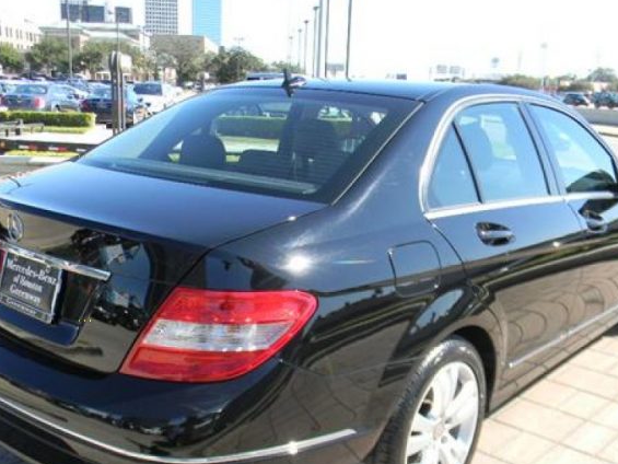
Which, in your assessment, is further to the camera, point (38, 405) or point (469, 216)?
point (469, 216)

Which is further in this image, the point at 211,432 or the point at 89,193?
the point at 89,193

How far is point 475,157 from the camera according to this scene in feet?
10.3

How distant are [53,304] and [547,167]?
8.30 ft

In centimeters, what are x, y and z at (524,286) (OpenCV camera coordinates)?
(97, 24, 319)

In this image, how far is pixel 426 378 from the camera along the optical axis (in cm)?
257

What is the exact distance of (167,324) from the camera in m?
2.06

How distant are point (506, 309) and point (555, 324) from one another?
667mm

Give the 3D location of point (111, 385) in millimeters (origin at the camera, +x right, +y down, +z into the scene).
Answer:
(-594, 461, 2096)

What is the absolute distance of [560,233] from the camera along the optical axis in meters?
3.50

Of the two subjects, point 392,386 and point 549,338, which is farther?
point 549,338

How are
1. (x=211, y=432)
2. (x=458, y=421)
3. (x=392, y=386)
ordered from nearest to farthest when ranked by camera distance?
(x=211, y=432), (x=392, y=386), (x=458, y=421)

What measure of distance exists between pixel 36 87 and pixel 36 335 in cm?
3327

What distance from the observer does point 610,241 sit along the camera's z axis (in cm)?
408

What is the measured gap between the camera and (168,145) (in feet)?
10.6

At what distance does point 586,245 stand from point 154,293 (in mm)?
2552

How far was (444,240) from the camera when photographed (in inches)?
106

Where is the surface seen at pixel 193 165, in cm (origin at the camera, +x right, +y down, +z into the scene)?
(-49, -28, 299)

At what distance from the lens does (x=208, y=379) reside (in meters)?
2.02

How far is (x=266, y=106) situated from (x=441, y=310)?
1.30 meters

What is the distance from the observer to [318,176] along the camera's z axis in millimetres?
2646

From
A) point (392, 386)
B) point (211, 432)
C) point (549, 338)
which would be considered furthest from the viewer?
point (549, 338)

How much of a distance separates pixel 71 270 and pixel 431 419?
146 centimetres
